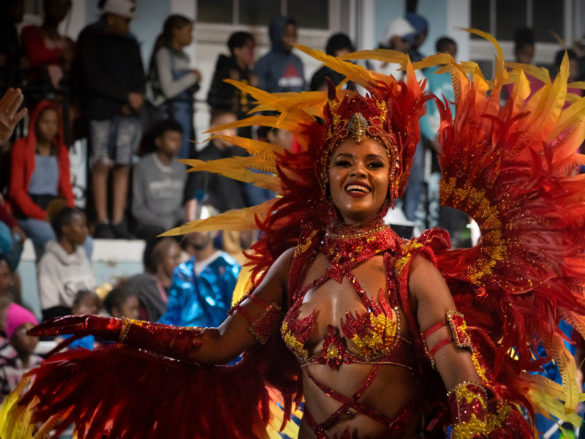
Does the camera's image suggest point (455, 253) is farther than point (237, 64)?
No

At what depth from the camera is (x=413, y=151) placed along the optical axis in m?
4.33

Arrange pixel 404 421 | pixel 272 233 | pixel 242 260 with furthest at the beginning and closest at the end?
1. pixel 242 260
2. pixel 272 233
3. pixel 404 421

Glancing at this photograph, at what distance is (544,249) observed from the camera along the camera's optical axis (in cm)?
432

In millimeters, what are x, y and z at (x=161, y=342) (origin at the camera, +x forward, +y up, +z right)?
(4424, -384, -409)

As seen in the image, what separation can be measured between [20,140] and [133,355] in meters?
6.80

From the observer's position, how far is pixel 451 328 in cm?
378

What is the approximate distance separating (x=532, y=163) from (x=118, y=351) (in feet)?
4.67

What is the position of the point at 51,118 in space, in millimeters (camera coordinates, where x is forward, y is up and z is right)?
(11213, 804, -1913)

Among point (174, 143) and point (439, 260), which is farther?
point (174, 143)

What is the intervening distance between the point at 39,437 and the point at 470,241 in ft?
25.9

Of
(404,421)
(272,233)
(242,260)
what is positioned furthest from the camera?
(242,260)

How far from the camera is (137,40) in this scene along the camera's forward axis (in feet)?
38.7

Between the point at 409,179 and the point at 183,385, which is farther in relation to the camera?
the point at 409,179

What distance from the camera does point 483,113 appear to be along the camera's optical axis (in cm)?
447

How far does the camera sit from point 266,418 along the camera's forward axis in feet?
15.6

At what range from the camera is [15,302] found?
1050 cm

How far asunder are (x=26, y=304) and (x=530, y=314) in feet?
22.6

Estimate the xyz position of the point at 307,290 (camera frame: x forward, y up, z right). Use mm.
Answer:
(4262, -213, 45)

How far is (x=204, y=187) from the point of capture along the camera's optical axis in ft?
38.6

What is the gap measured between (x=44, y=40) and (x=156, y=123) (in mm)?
1151

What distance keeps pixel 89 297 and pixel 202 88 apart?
236cm

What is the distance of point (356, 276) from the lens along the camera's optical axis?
13.5 feet
